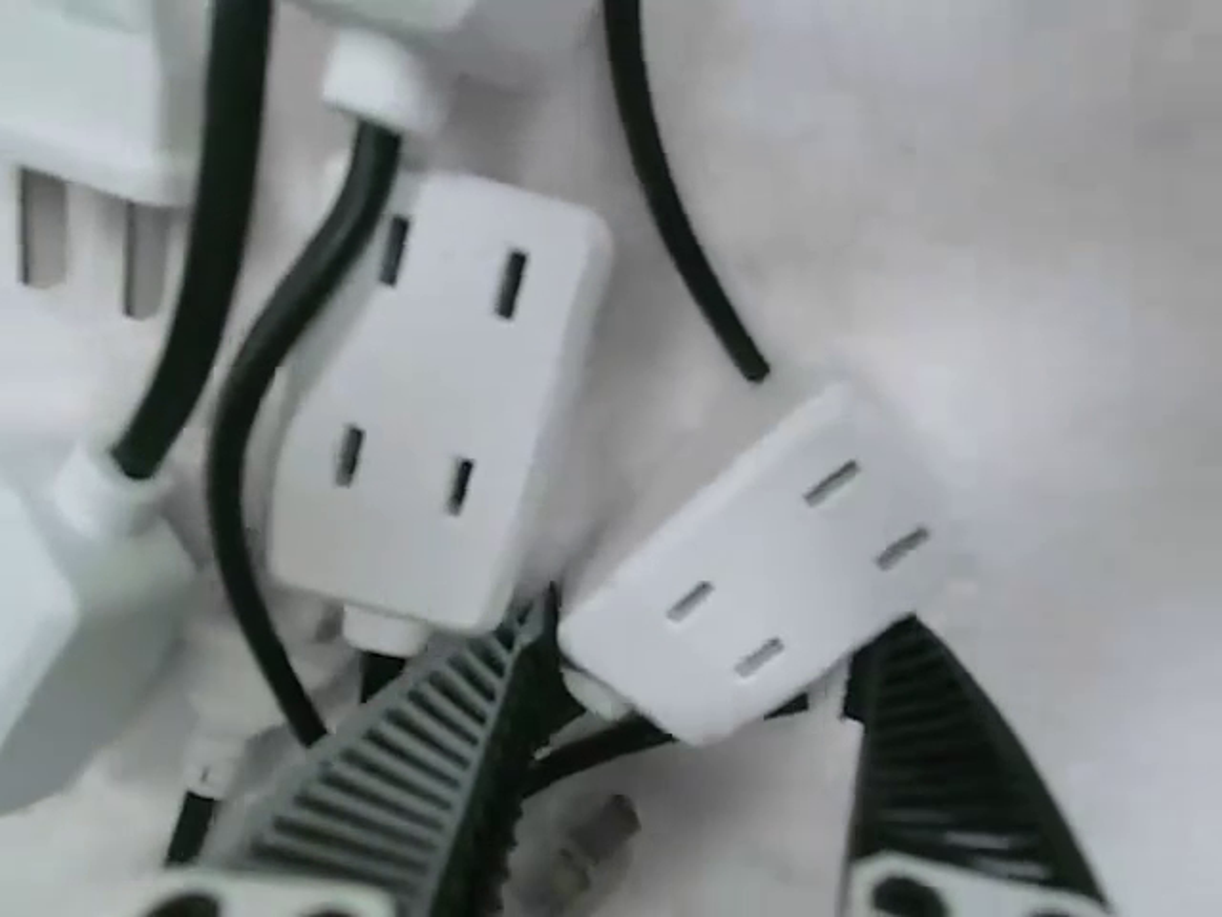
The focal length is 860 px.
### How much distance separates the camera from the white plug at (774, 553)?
10.0 cm

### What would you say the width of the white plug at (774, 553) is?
3.1 cm

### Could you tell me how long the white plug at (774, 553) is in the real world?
4.7 cm

